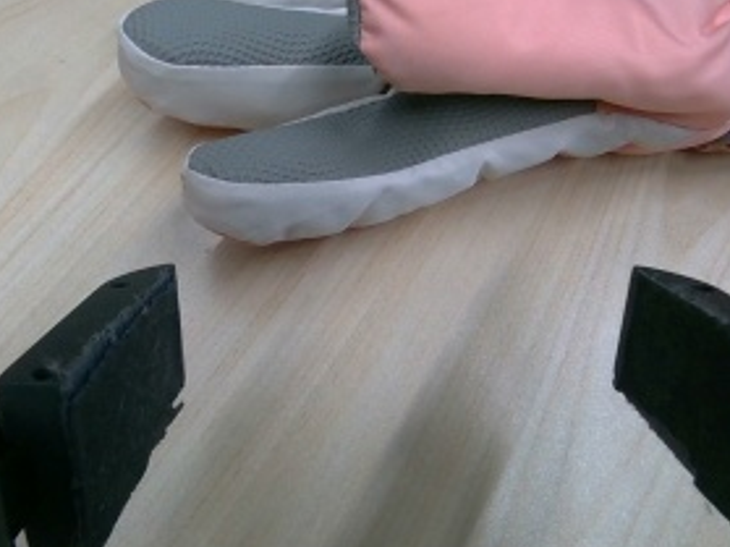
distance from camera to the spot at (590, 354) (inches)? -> 5.4 in
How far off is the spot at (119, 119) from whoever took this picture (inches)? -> 5.9 in
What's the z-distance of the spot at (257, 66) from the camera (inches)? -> 5.1 in
